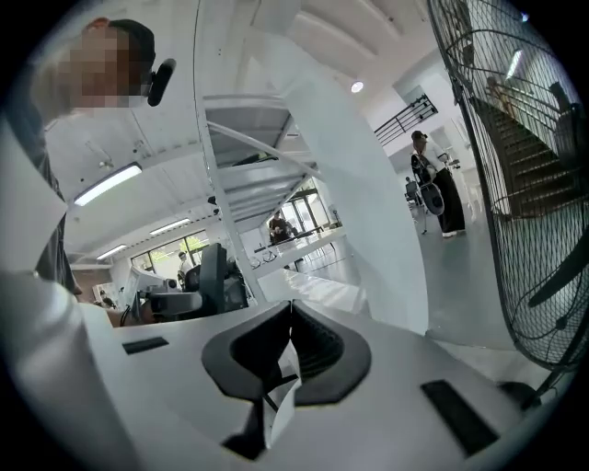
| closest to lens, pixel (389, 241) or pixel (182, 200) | Pixel (389, 241). |
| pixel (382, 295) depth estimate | 528 millimetres. |
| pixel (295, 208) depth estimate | 5215 millimetres. |
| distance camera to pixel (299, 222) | 5145 millimetres. |
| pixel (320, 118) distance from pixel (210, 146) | 462 millimetres. |
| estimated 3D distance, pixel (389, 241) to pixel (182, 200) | 3976 millimetres. |
